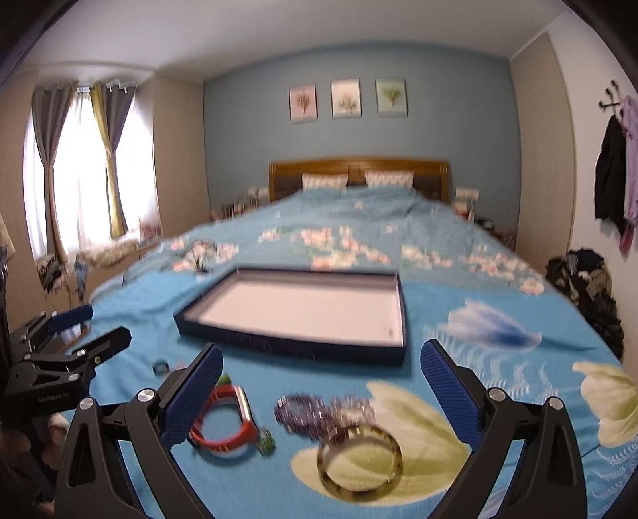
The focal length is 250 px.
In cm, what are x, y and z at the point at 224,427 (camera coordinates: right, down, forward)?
(-8.4, 13.2, 17.3)

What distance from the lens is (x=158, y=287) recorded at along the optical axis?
44.5 centimetres

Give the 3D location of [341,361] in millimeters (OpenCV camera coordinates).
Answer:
(22, 89, 246)

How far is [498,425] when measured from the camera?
4.5 cm

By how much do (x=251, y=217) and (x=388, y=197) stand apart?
3.429 feet

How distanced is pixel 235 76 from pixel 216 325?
3.140 meters

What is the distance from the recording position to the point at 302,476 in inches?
5.27

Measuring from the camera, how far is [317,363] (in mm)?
251

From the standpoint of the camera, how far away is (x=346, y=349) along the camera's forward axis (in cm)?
23.7

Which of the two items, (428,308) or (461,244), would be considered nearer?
(428,308)

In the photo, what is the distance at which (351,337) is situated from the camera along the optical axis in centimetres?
29.0

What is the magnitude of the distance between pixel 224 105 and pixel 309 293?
299.9 cm

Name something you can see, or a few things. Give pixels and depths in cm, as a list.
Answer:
- wide bed (359, 240): 95.4 cm

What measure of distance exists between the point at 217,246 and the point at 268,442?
42.08 inches

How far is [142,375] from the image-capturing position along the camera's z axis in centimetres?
21.7

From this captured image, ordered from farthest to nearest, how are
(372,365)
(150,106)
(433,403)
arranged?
(150,106) > (372,365) > (433,403)

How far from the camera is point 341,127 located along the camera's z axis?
6.810 feet

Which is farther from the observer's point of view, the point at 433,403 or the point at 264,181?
the point at 264,181
